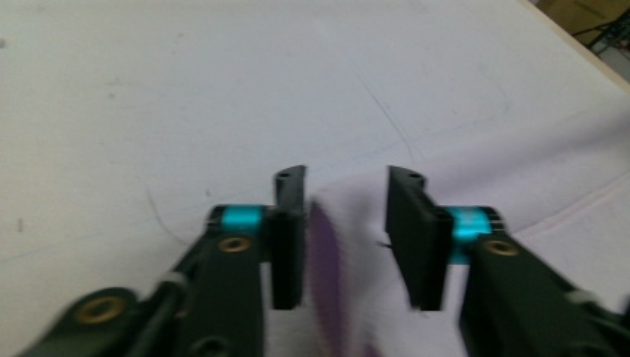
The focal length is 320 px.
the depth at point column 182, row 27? 20.0 centimeters
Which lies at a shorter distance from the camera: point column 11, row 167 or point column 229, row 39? Point column 11, row 167
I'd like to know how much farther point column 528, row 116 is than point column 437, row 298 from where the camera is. 18.7 centimeters
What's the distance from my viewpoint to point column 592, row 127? 28.3 centimeters
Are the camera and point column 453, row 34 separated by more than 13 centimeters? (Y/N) Y
